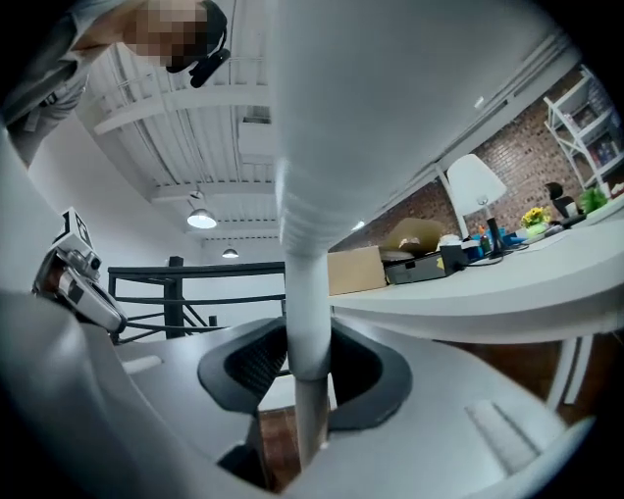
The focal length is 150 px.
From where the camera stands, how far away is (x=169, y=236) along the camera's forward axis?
9.879 feet

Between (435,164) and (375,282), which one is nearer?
(375,282)

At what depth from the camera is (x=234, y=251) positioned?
15.452 feet

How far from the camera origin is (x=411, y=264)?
0.393 meters

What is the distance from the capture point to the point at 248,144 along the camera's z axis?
1.687 metres

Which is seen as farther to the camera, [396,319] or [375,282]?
[375,282]

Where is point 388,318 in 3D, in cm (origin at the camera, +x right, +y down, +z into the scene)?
(14.7, 13.3, 25.7)

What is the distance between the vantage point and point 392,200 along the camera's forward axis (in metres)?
3.558

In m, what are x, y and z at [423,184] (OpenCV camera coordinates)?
(2.453, -1.402, 2.674)

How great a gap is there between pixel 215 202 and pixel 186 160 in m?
1.482

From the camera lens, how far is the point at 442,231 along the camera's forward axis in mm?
385

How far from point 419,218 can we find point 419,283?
3.441m

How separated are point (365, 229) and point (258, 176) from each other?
3.567 meters

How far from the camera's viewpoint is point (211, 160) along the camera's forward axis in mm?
2091

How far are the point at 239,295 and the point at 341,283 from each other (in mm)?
5986

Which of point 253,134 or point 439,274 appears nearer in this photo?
point 439,274

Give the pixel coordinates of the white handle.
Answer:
[308,291]

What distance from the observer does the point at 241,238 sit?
6.001 m
